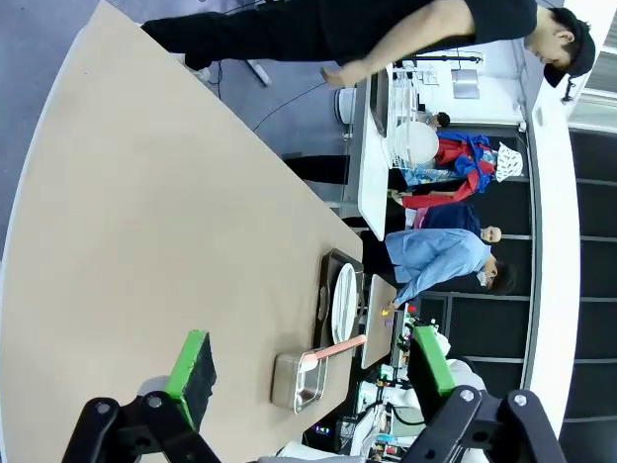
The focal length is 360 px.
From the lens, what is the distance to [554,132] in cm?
367.1

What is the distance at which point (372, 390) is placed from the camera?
6.849 ft

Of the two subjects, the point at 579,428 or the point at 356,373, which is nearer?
the point at 356,373

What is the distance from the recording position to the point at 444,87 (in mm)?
3730

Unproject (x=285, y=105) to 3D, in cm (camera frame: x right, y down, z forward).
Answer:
(-16.9, -92.5, 252.4)

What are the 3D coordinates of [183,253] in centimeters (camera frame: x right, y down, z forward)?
(-15.3, 2.7, 42.1)

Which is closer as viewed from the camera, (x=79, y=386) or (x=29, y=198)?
(x=29, y=198)

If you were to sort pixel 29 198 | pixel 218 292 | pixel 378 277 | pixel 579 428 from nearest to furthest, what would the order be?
pixel 29 198 < pixel 218 292 < pixel 378 277 < pixel 579 428

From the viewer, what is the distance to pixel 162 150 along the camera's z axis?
14.83 inches

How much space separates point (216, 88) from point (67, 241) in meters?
1.70

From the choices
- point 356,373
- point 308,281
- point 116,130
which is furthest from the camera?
point 356,373

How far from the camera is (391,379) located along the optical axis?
2.55 m

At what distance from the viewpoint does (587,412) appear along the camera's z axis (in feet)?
9.96

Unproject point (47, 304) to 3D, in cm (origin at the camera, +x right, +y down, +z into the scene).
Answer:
(-22.2, 6.1, 24.5)

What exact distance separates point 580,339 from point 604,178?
79.68 inches

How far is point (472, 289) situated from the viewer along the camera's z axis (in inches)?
164.31

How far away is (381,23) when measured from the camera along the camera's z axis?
956 millimetres

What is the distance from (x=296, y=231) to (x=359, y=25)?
27.53 inches

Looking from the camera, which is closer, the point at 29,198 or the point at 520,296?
the point at 29,198

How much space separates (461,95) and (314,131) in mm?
2288

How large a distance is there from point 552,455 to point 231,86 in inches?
82.25

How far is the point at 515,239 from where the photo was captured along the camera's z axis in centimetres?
398.2

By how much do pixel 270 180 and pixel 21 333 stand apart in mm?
478
